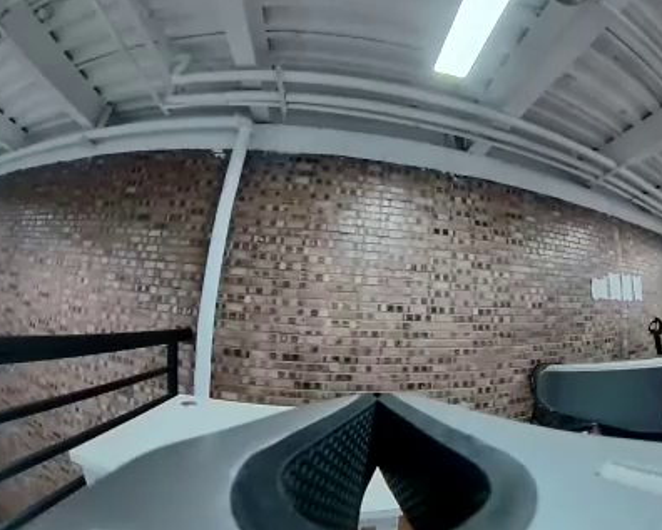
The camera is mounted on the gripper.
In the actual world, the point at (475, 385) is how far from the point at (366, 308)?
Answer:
1.03 m
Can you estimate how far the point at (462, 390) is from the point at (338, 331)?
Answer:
1.02 m
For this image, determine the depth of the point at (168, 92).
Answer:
1.62 m
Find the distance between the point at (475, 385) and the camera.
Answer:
1.58 m
